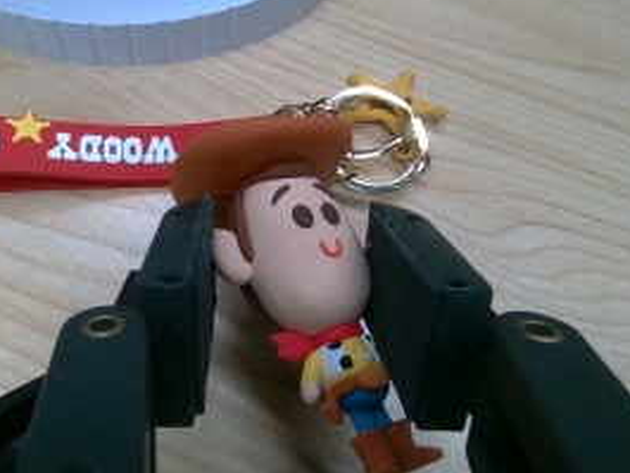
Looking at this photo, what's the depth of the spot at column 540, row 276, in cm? 13.9 cm.
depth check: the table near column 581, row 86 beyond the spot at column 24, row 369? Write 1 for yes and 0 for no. 1
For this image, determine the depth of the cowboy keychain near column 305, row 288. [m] 0.085 m.
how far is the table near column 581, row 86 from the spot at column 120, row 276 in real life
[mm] 151 mm.
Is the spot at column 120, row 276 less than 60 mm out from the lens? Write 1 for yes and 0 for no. 0
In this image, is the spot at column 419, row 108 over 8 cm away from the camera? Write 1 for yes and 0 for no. 1
